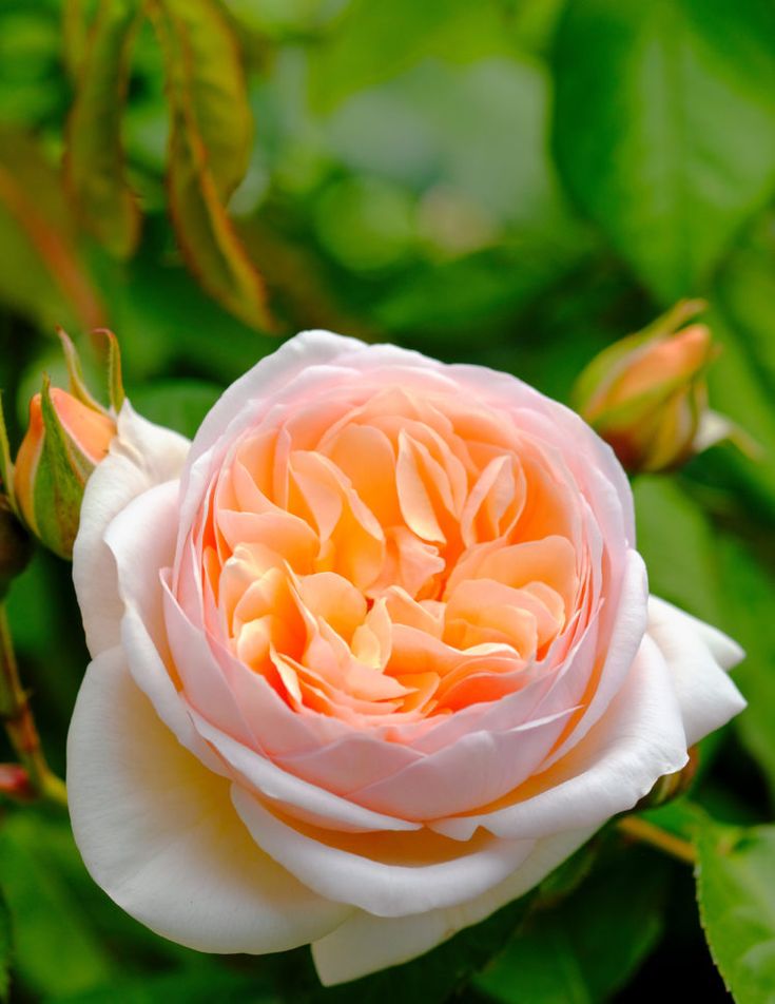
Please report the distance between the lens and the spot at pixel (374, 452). 24.6 centimetres
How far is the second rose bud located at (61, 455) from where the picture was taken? 24.5 centimetres
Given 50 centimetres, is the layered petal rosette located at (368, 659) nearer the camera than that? yes
